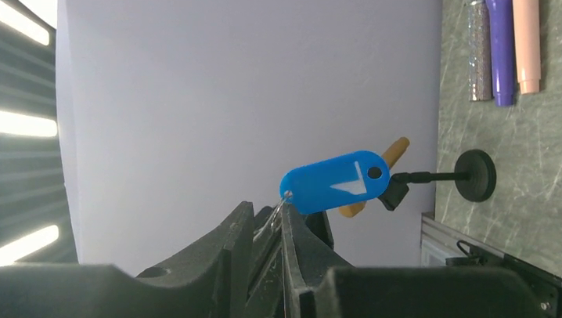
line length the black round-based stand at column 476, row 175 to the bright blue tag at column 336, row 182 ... 65 cm
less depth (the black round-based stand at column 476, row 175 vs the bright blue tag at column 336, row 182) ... The bright blue tag
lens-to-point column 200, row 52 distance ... 80 cm
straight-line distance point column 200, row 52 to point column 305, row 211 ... 72 cm
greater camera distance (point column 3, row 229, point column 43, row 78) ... Point column 43, row 78
